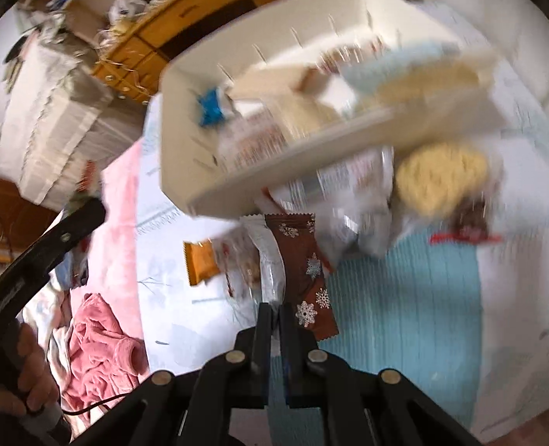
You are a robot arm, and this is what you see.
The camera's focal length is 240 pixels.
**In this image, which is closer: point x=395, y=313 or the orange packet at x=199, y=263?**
Point x=395, y=313

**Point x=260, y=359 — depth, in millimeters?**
72 millimeters

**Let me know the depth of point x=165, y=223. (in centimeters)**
32.6 centimeters

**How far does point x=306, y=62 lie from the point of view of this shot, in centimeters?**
28.4 centimeters

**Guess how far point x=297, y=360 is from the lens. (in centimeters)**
7.2 centimeters

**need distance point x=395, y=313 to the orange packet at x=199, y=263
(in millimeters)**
210 millimeters

